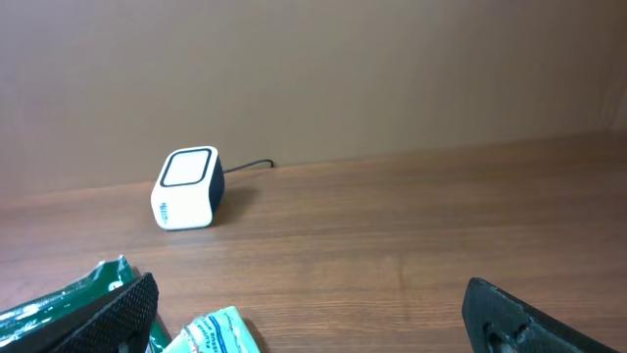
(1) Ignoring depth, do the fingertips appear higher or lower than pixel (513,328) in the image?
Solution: Higher.
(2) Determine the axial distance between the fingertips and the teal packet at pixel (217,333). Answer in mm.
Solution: 105 millimetres.
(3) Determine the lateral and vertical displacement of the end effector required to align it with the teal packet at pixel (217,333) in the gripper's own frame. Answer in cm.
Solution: 7.6 centimetres to the left and 15.0 centimetres down.
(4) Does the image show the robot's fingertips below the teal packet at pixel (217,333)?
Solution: No.
